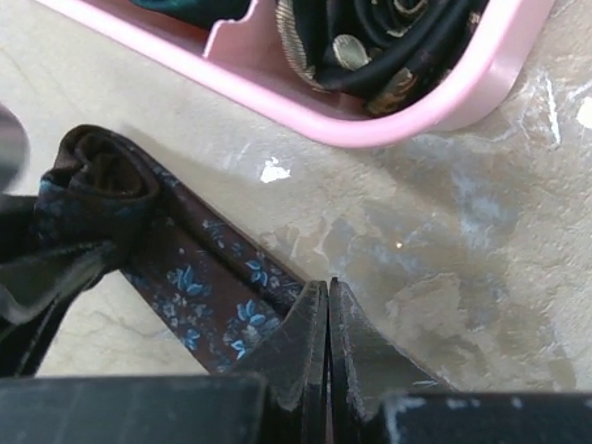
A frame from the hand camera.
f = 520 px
In the real scene, the spot at (382, 126) and the spot at (192, 175) are separated by 14.6 cm, point to point.
In the real scene, the spot at (443, 324) and the spot at (374, 174) are separated by 6.0 cm, point to point.
In the real scene, the spot at (497, 102) and the spot at (539, 186) are separated by 3.0 cm, point to point.
